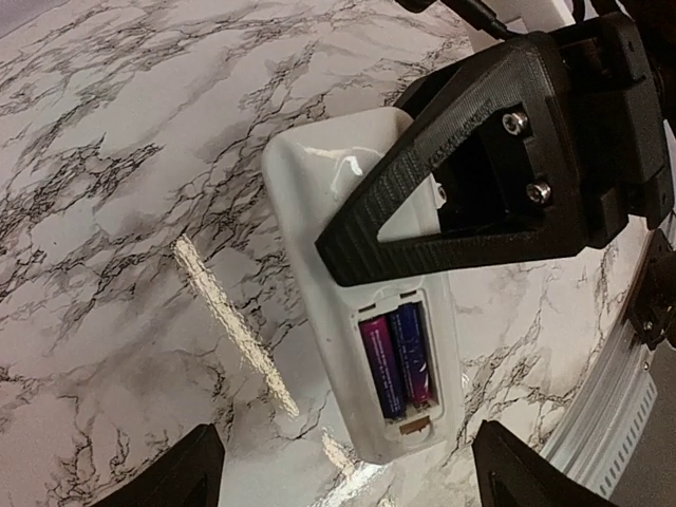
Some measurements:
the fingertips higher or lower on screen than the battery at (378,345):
Lower.
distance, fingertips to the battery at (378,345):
3.4 cm.
